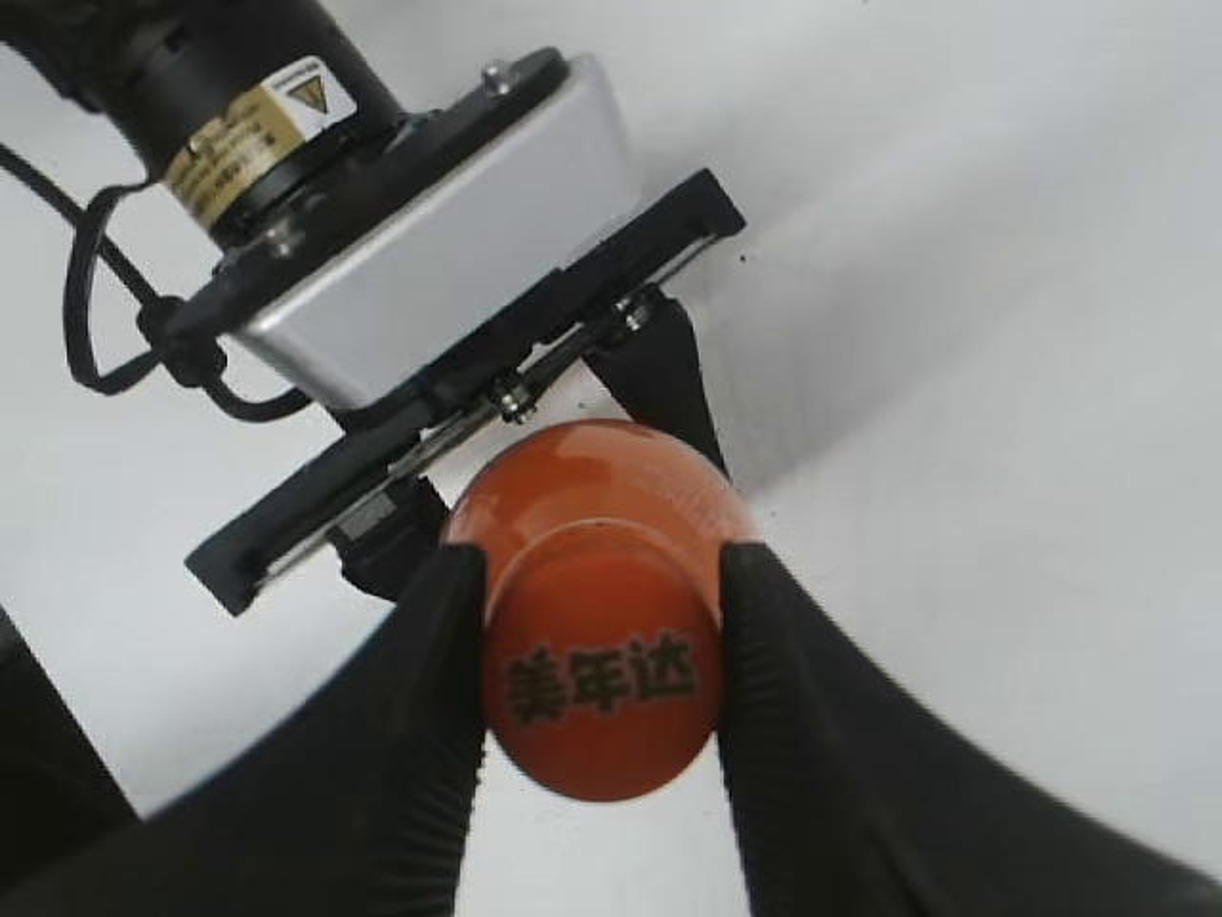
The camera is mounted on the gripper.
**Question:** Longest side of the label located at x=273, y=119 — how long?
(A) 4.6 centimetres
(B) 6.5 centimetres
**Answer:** A

